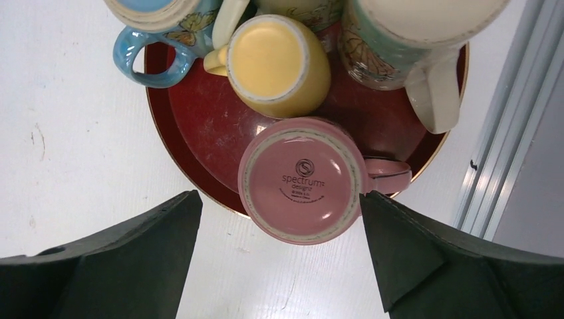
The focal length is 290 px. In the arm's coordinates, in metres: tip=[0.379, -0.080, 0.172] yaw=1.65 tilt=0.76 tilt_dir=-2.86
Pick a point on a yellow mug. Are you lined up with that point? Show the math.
Yellow mug: pixel (273, 62)
Going straight down, the gripper lands at: (292, 180)
Error right in the picture ≈ -0.014 m
Error up in the picture ≈ 0.076 m
Picture right, in the arm's axes = (cos(yaw), sin(yaw)) = (cos(1.65), sin(1.65)) = (-0.079, 0.997)
Picture up, in the arm's axes = (-sin(yaw), cos(yaw)) = (-0.997, -0.079)
Move = error right × picture right + error up × picture up = -0.014 × (-0.079, 0.997) + 0.076 × (-0.997, -0.079) = (-0.075, -0.020) m
New position = tip + move = (0.379, -0.080) + (-0.075, -0.020) = (0.304, -0.100) m
Length of the move = √((-0.075)² + (-0.020)²) = 0.078 m
Lined up (within 0.02 m)? 0.078 ≥ 0.02, so no
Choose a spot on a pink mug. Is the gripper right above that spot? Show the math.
Pink mug: pixel (306, 172)
Going straight down, the gripper lands at: (292, 180)
Error right in the picture ≈ 0.009 m
Error up in the picture ≈ 0.005 m
Picture right, in the arm's axes = (cos(yaw), sin(yaw)) = (cos(1.65), sin(1.65)) = (-0.079, 0.997)
Picture up, in the arm's axes = (-sin(yaw), cos(yaw)) = (-0.997, -0.079)
Move = error right × picture right + error up × picture up = 0.009 × (-0.079, 0.997) + 0.005 × (-0.997, -0.079) = (-0.006, 0.009) m
New position = tip + move = (0.379, -0.080) + (-0.006, 0.009) = (0.373, -0.071) m
Length of the move = √((-0.006)² + 0.009²) = 0.011 m
Lined up (within 0.02 m)? 0.011 < 0.02, so yes
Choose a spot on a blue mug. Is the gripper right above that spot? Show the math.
Blue mug: pixel (173, 22)
Going straight down, the gripper lands at: (292, 180)
Error right in the picture ≈ -0.079 m
Error up in the picture ≈ 0.104 m
Picture right, in the arm's axes = (cos(yaw), sin(yaw)) = (cos(1.65), sin(1.65)) = (-0.079, 0.997)
Picture up, in the arm's axes = (-sin(yaw), cos(yaw)) = (-0.997, -0.079)
Move = error right × picture right + error up × picture up = -0.079 × (-0.079, 0.997) + 0.104 × (-0.997, -0.079) = (-0.097, -0.087) m
New position = tip + move = (0.379, -0.080) + (-0.097, -0.087) = (0.282, -0.167) m
Length of the move = √((-0.097)² + (-0.087)²) = 0.130 m
Lined up (within 0.02 m)? 0.130 ≥ 0.02, so no
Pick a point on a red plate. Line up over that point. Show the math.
Red plate: pixel (208, 125)
Going straight down, the gripper lands at: (292, 180)
Error right in the picture ≈ -0.112 m
Error up in the picture ≈ 0.034 m
Picture right, in the arm's axes = (cos(yaw), sin(yaw)) = (cos(1.65), sin(1.65)) = (-0.079, 0.997)
Picture up, in the arm's axes = (-sin(yaw), cos(yaw)) = (-0.997, -0.079)
Move = error right × picture right + error up × picture up = -0.112 × (-0.079, 0.997) + 0.034 × (-0.997, -0.079) = (-0.025, -0.114) m
New position = tip + move = (0.379, -0.080) + (-0.025, -0.114) = (0.354, -0.194) m
Length of the move = √((-0.025)² + (-0.114)²) = 0.117 m
Lined up to begin with (within 0.02 m)? 0.117 ≥ 0.02, so no
